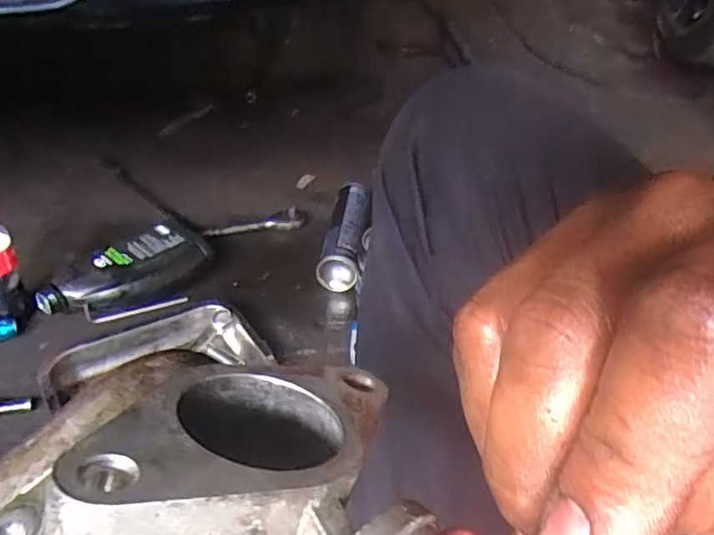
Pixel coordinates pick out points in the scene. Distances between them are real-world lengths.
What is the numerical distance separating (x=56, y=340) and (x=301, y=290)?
346mm

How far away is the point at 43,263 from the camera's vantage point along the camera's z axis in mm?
965

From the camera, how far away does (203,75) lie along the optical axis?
1.313 meters

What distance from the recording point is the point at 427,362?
0.375m

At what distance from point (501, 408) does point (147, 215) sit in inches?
39.73

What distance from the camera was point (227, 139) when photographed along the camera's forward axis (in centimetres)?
134.8

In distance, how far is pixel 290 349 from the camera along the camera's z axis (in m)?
0.848

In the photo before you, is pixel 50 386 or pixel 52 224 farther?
pixel 52 224

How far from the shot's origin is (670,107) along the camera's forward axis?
5.443 ft

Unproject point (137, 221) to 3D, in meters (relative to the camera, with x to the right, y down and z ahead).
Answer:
(-0.384, -0.081, 1.037)

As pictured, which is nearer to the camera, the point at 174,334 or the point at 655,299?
the point at 655,299

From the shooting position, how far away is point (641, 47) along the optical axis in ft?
6.411

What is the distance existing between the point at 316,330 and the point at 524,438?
768mm

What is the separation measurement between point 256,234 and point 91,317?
29.5 cm

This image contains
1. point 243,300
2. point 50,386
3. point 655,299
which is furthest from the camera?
point 243,300

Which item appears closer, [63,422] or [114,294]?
[63,422]

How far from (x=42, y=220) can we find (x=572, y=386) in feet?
3.674

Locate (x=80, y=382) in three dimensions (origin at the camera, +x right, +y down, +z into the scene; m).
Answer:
(-0.349, 0.145, 0.753)

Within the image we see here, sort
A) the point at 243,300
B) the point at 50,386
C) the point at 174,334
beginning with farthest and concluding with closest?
the point at 243,300 → the point at 174,334 → the point at 50,386

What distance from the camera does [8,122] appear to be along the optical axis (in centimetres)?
114.9

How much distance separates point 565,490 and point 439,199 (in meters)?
0.257

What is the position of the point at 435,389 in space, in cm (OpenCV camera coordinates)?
(5.1, 7.9, 37.7)

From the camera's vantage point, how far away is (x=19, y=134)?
1143 millimetres
